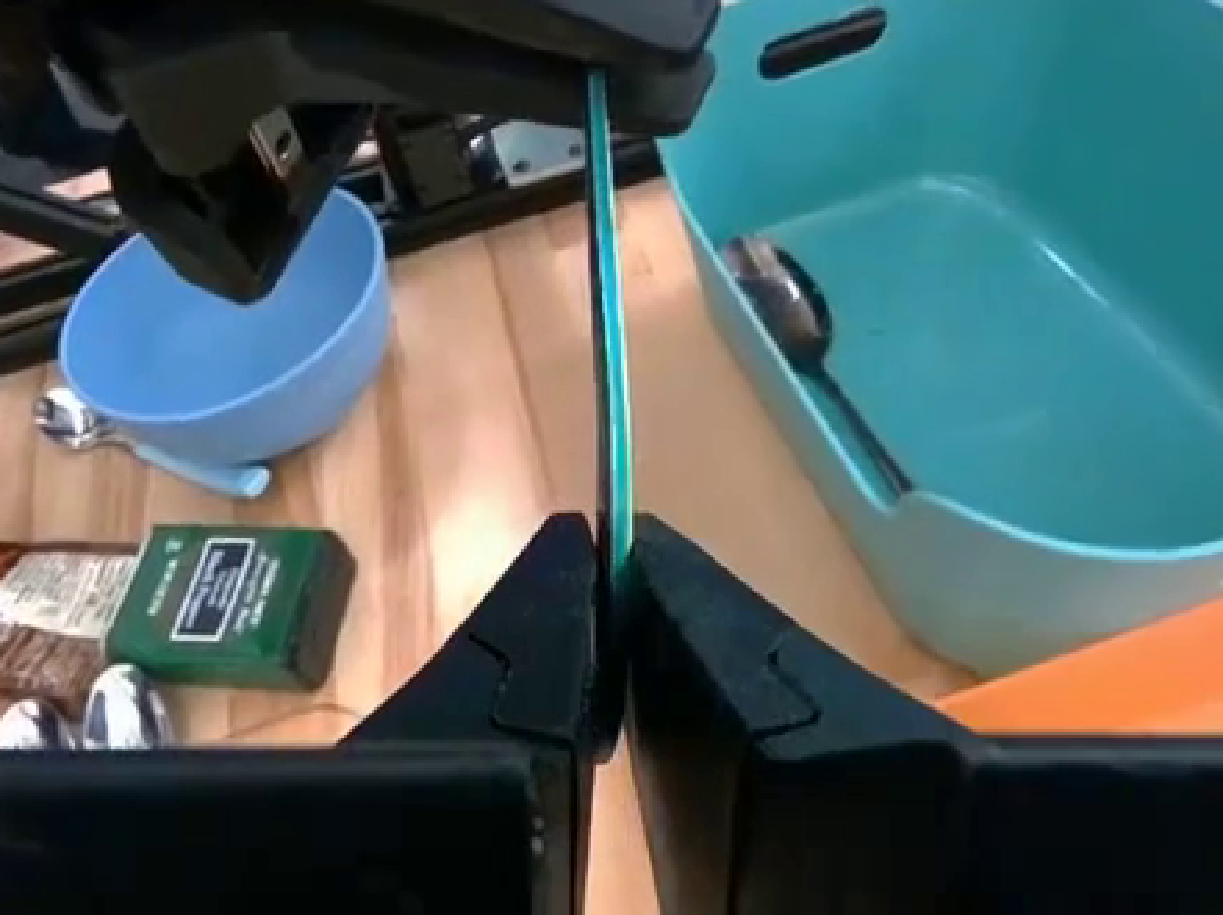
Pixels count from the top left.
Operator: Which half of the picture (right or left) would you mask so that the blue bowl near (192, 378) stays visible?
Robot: right
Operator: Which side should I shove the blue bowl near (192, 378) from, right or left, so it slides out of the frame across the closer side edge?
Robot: right
